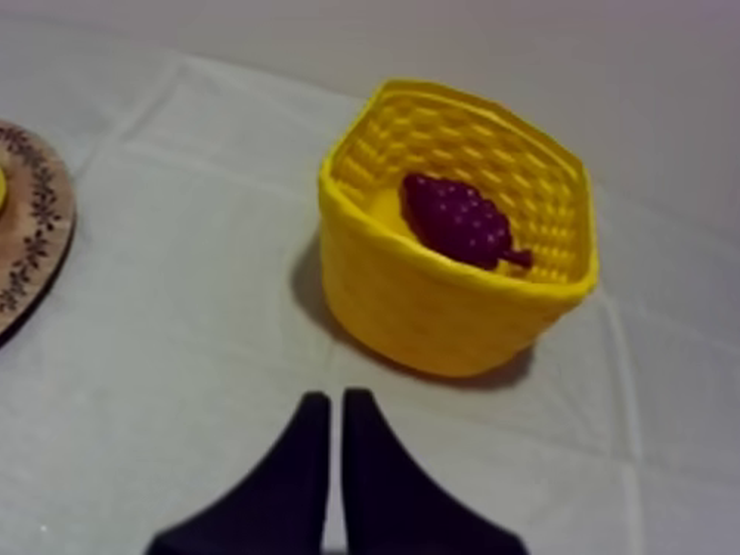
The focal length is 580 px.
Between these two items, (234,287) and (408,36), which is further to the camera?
(408,36)

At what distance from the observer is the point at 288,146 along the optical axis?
51.0 cm

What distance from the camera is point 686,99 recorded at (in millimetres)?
577

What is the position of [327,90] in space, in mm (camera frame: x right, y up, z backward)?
(-47, 205, -608)

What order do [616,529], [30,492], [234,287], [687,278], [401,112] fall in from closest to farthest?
[30,492] < [616,529] < [234,287] < [401,112] < [687,278]

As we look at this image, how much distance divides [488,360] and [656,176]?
43.2cm

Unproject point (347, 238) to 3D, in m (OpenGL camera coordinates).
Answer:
(-0.012, 0.022, -0.319)

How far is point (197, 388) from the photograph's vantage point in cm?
31.3

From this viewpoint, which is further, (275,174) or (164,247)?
(275,174)

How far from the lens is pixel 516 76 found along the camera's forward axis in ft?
1.954

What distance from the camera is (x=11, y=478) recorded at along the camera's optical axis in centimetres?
24.0

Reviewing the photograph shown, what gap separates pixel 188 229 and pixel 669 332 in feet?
1.354

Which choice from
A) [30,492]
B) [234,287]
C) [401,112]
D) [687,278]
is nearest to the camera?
[30,492]

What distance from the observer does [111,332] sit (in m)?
0.323

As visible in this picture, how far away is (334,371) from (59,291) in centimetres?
18.6

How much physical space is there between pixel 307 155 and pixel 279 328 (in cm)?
20.3

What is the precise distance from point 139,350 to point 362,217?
0.503 feet

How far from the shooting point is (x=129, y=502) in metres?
0.253

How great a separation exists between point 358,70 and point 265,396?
0.418 metres

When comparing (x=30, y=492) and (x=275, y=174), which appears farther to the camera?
(x=275, y=174)

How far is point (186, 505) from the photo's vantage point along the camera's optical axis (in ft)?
0.859

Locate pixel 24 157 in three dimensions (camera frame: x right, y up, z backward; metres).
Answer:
(-0.273, 0.096, -0.388)

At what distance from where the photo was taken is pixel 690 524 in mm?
318
